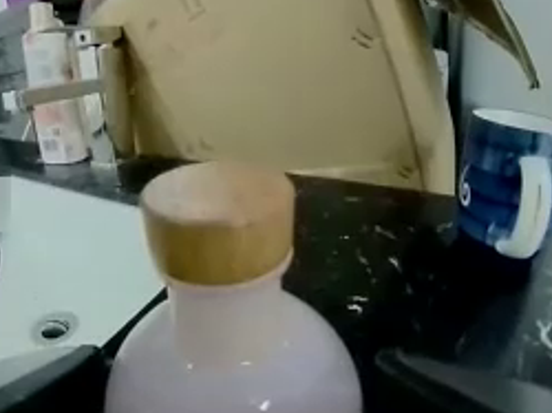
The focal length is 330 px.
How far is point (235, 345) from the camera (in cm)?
5.6
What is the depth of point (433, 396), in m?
0.050
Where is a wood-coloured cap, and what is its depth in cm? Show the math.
Pixel: (215, 215)
Opposite edges: (142, 224), (292, 224)
Size in the image = 292 − 142 = 150 px
Real size ≈ 2.4 cm
Distance from the camera = focal length × real size / size in the image = 330 × 2.4 / 150 = 5.3 cm
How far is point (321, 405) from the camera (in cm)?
5.8
